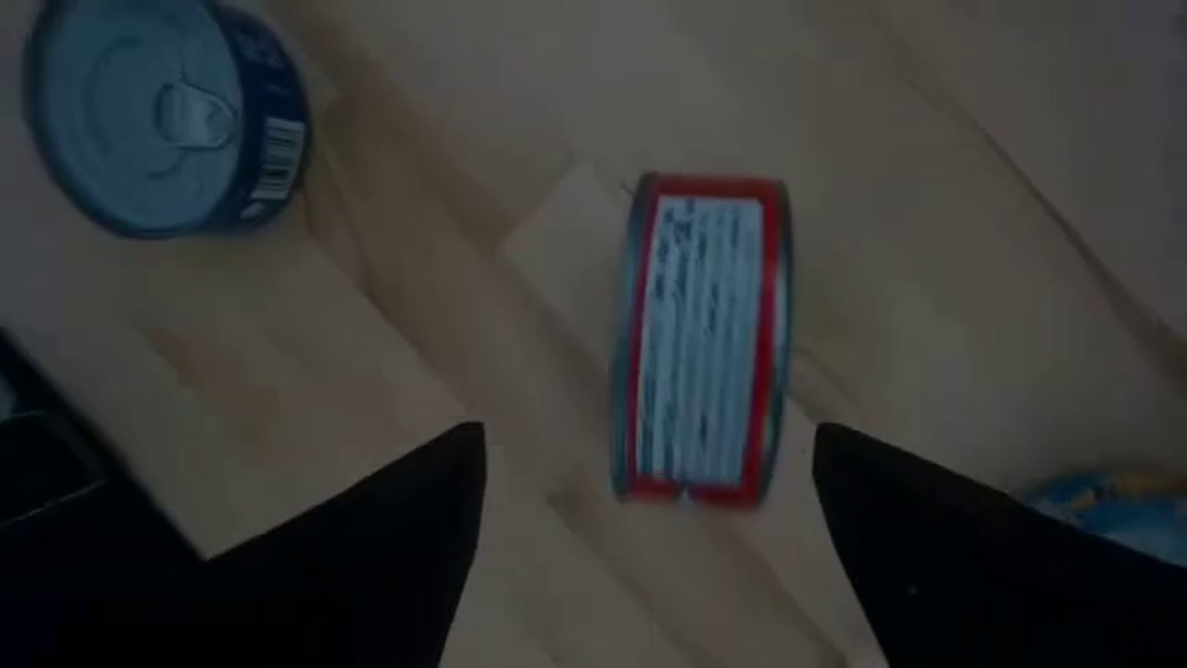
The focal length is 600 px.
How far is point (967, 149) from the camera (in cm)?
17.1
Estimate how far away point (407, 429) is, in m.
0.229
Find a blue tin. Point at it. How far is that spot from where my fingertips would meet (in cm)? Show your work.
Where the fingertips would meet: at (653, 440), depth ≈ 10.9 cm
Blue tin: at (151, 112), depth ≈ 19.1 cm
Forward = object depth − fingertip depth = 19.1 − 10.9 = 8.2 cm
Right of the fingertips ≈ -15.3 cm
Down from the fingertips ≈ -9.1 cm
Distance = √(forward² + right² + down²) = √(8.2² + (-15.3)² + (-9.1)²) = 19.6 cm
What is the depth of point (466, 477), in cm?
8.6
